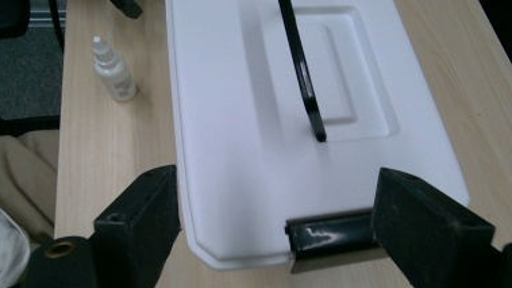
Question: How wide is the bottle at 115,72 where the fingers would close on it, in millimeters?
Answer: 29 millimetres

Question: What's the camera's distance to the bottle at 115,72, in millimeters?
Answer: 288 millimetres

